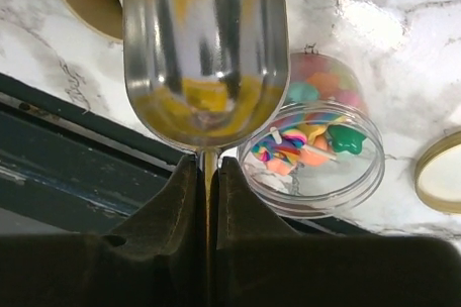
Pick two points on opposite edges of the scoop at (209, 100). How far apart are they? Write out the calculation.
True size ≈ 5.3 cm
Edge pixels: (130, 103), (282, 98)
Size in the image = √((282 − 130)² + (103 − 98)²) = 152 px
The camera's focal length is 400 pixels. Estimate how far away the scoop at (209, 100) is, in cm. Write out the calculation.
Distance = focal length × true size / size in the image = 400 × 5.3 / 152 = 13.9 cm
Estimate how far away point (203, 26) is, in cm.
13.8
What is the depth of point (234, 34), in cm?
13.8
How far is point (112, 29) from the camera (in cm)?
20.0
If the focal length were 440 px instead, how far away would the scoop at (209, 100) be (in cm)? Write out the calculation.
Distance = focal length × true size / size in the image = 440 × 5.3 / 152 = 15.3 cm
